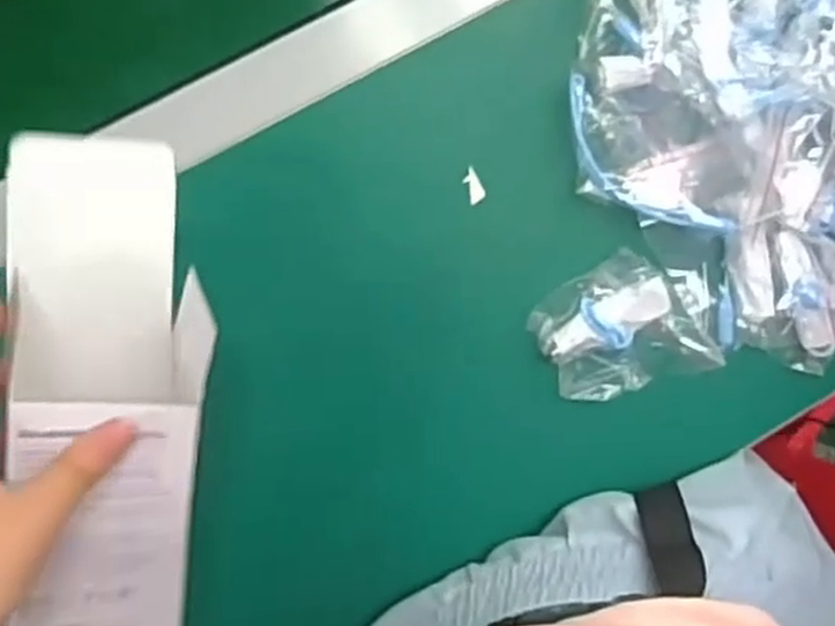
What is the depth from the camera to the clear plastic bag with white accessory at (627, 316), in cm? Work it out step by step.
Edge pixels: (538, 348), (713, 296)
Physical size parallel to the image plane ≈ 10.3 cm
Size in pixels = √((713 - 538)² + (348 - 296)²) = 183 px
Focal length ≈ 890 px
Distance from the camera = focal length · physical size / size in pixels = 890 · 10.3 / 183 = 50.1 cm
